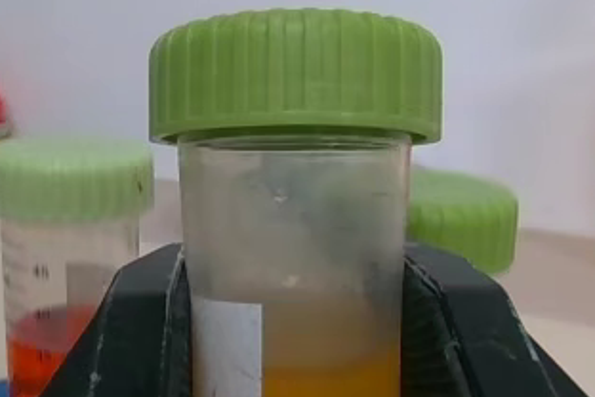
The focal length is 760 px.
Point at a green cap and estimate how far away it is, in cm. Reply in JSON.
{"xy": [250, 69], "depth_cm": 7.5}
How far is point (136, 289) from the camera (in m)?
0.08
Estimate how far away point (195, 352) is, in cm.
8.3
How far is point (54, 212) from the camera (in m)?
0.14
